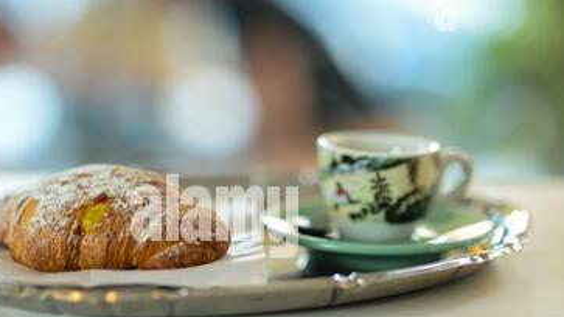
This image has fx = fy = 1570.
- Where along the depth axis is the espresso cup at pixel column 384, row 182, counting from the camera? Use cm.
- about 91.4 centimetres
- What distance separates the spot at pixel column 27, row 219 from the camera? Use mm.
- about 843 millimetres
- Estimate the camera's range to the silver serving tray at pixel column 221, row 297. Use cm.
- about 75.8 centimetres
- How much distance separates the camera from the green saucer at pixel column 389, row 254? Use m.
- about 0.861 metres
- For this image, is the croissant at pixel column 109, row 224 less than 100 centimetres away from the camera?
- yes
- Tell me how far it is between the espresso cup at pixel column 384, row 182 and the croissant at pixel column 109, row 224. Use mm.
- about 184 millimetres
